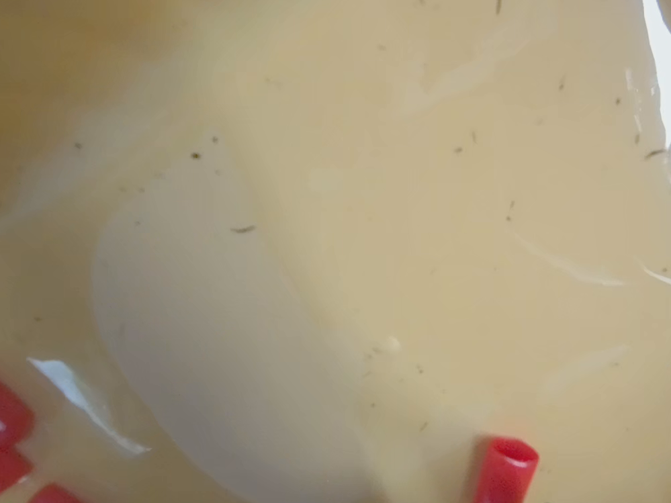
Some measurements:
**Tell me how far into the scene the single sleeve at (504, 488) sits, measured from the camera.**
~9.9 centimetres.

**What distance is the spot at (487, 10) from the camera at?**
~8.0 centimetres.

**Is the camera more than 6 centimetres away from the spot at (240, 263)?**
Yes.

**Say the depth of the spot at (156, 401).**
~11.8 centimetres.

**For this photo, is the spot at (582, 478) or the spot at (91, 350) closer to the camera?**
The spot at (582, 478).

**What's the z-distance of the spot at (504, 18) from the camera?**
~7.9 centimetres.

